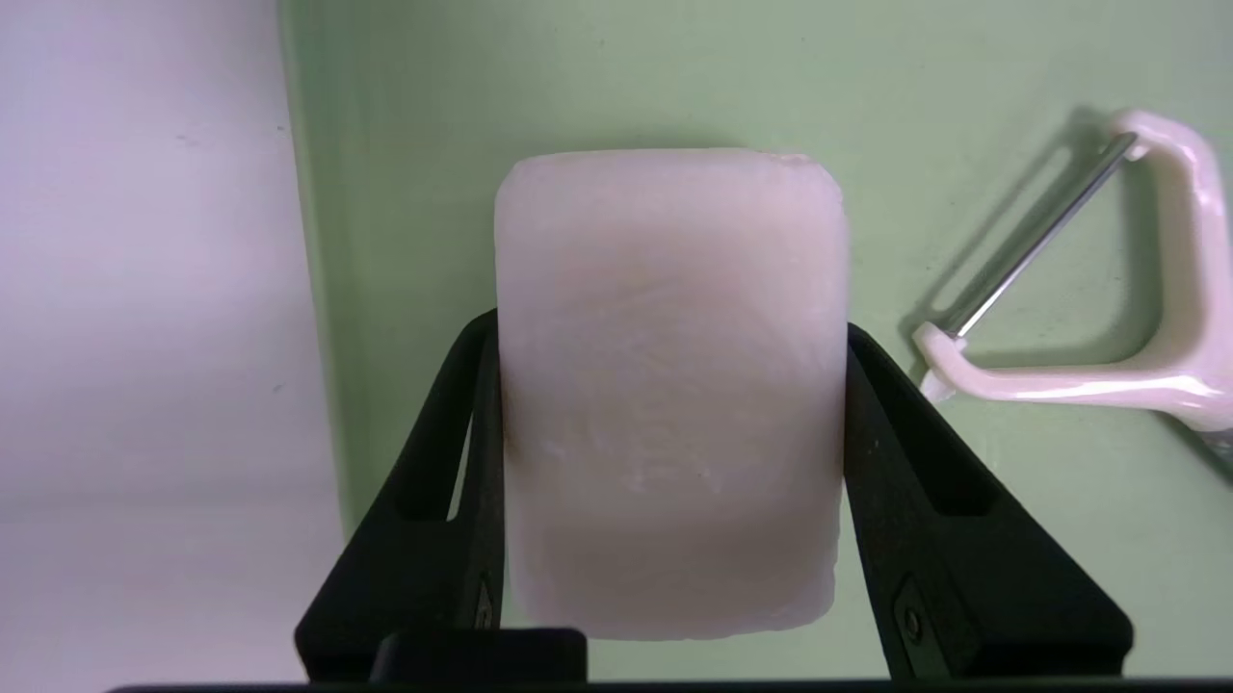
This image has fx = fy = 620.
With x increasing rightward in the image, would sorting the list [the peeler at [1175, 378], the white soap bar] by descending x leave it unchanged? yes
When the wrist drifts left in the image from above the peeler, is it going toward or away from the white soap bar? toward
